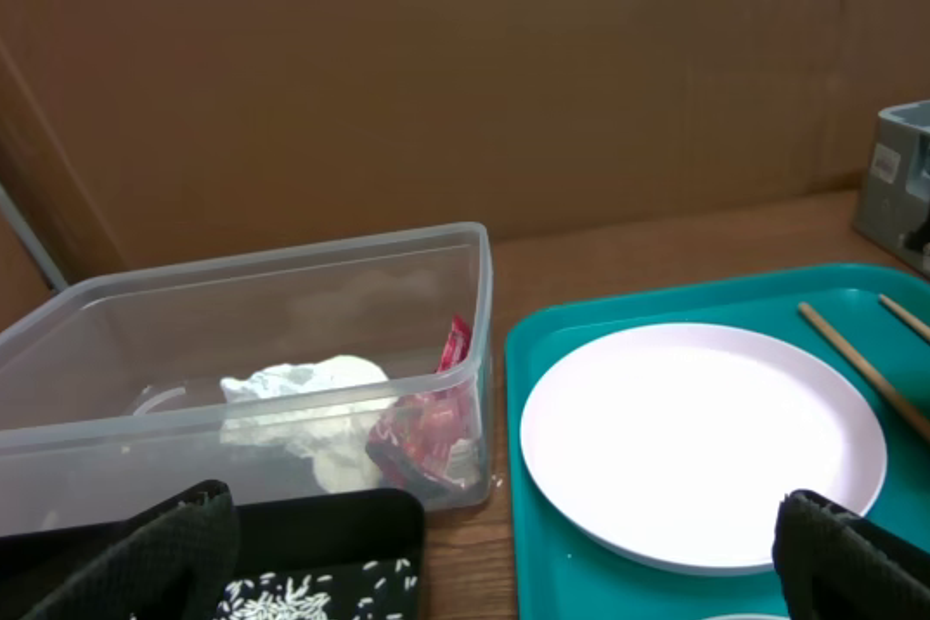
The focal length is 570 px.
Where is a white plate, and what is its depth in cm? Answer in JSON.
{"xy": [690, 418], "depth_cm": 33.1}
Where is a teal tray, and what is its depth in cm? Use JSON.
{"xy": [582, 586], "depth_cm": 25.6}
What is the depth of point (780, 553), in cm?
9.5
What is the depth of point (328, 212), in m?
0.617
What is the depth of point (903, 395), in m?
0.325
